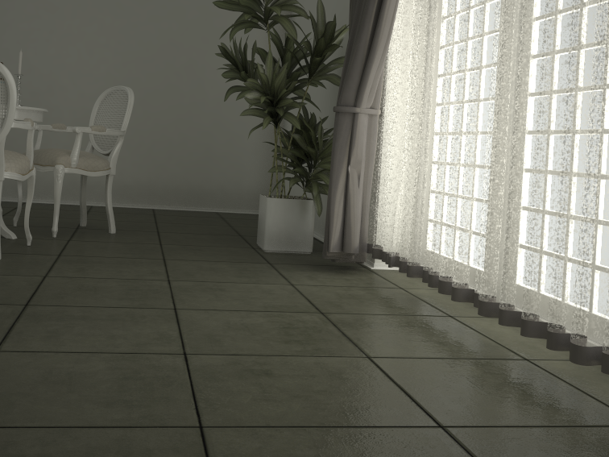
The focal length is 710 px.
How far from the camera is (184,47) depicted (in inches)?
269

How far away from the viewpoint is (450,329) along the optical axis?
9.80 ft

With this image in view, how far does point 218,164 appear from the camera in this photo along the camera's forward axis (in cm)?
705

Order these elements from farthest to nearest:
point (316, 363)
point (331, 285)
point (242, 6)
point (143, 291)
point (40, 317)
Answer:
1. point (242, 6)
2. point (331, 285)
3. point (143, 291)
4. point (40, 317)
5. point (316, 363)

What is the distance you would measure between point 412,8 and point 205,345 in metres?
2.23

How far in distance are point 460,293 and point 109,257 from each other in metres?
2.00

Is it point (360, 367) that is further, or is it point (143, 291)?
point (143, 291)

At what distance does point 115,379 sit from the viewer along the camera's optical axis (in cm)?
206

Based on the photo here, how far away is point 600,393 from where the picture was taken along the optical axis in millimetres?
2316

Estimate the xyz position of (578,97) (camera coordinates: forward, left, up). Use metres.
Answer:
(2.29, -0.87, 0.42)

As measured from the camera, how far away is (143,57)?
6.75 meters

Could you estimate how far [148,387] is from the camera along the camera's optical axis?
6.61 ft

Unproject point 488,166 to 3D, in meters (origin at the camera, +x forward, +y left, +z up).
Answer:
(2.89, -0.74, 0.25)

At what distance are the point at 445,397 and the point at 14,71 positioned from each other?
5.71m

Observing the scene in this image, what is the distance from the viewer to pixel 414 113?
140 inches

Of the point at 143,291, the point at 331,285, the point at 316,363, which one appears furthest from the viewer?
the point at 331,285

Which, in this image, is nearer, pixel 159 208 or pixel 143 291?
pixel 143 291

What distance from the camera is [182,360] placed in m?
2.28

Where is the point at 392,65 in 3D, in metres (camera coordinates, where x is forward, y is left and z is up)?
(3.95, -0.50, 0.91)

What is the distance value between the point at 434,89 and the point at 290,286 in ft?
3.94

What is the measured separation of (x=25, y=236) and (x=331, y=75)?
7.29 feet

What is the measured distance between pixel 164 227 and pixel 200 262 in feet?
5.06

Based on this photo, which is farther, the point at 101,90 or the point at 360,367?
the point at 101,90
